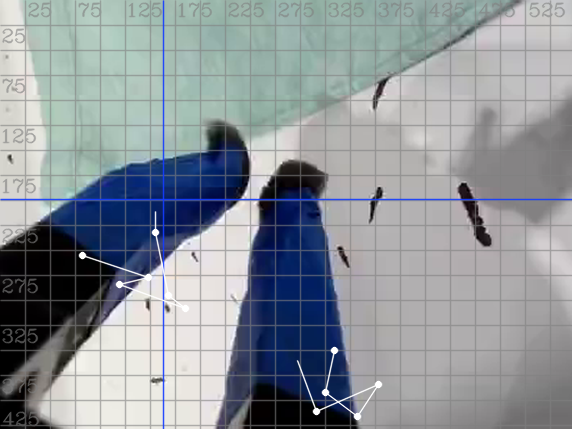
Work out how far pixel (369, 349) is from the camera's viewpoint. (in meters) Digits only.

0.199

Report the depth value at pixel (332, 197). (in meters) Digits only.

0.196

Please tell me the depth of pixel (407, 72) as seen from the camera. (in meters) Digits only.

0.177

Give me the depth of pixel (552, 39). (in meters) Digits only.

0.158

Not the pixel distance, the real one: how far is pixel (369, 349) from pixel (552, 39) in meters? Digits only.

0.093

